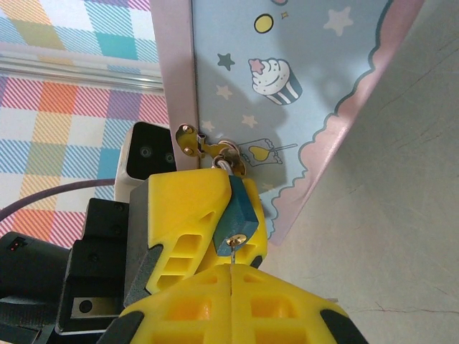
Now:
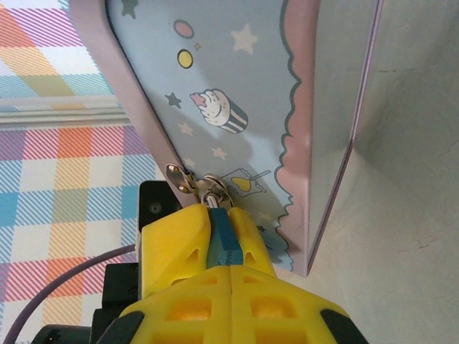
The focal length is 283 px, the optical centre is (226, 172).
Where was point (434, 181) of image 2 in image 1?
[367, 139]
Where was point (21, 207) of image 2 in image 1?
out of view
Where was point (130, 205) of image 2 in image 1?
[107, 167]
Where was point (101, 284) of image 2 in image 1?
[68, 239]
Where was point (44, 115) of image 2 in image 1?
[30, 65]
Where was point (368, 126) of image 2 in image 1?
hidden
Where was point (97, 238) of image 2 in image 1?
[70, 194]
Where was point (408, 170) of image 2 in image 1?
[352, 132]
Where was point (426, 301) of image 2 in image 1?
[348, 233]
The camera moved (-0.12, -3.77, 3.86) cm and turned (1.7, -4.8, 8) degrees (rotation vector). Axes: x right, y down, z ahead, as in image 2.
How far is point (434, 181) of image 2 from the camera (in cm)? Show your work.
Match in image 1: (367, 139)
Lens distortion: small
Without the rotation = (367, 139) rotated by (-1.7, 4.8, -8) degrees = (391, 124)
Disparity in y = 124 - 181 = -57 px
Pixels from centre = 124 - 172 = -48 px
Depth = (focal length * move down - pixels from centre * move ahead) / disparity = (283 * (-3.77) - (-48) * 3.86) / (-57) = (-1066.91 - (-185.28)) / (-57) = -881.63 / (-57) = 15.5 cm
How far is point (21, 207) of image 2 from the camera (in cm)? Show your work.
Match in image 1: out of view, so can't triangulate
Estimated depth ≈ 71.9 cm
